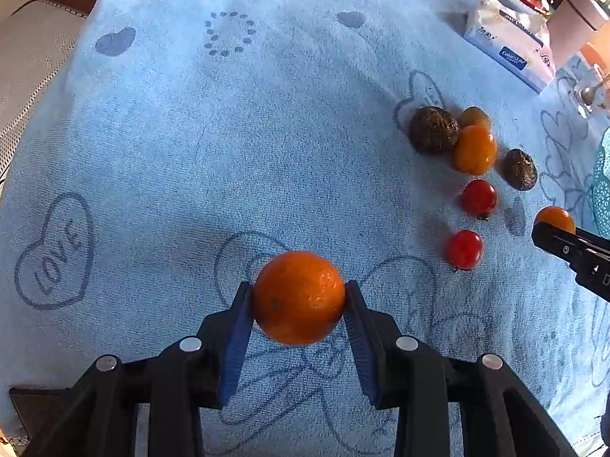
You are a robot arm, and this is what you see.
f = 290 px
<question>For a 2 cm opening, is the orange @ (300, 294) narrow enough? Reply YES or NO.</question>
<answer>NO</answer>
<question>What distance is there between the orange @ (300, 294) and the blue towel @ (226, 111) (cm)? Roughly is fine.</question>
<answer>~16 cm</answer>
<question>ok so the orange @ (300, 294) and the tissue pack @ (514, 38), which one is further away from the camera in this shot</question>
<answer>the tissue pack</answer>
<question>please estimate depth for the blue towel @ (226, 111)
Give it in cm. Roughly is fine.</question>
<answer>~20 cm</answer>
